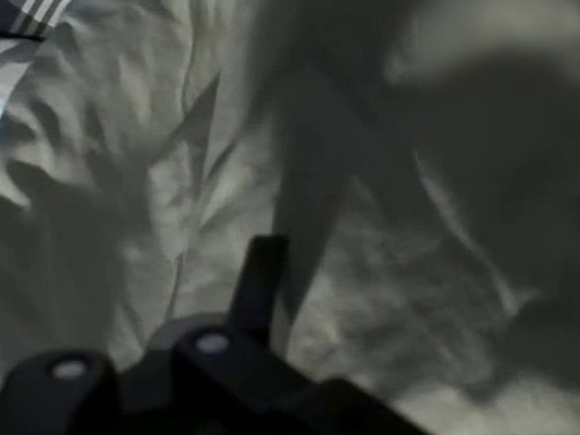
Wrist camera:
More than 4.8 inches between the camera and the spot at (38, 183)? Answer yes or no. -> Yes.
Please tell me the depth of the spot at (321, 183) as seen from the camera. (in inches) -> 6.7 inches.
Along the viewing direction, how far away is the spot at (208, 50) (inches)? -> 9.3 inches.
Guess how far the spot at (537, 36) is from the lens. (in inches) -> 7.9 inches.
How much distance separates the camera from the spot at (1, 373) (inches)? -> 7.3 inches.
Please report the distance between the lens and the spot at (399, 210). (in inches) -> 6.7 inches.
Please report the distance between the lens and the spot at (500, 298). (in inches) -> 6.5 inches.
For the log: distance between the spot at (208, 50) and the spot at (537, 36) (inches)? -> 3.7 inches.
